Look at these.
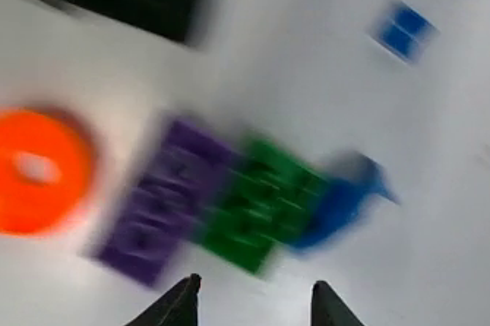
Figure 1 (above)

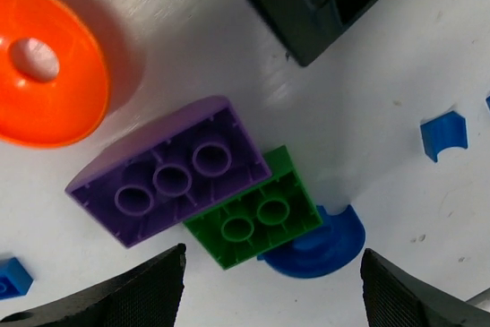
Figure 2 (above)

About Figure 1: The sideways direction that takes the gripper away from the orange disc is right.
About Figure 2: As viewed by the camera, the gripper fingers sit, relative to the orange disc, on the right.
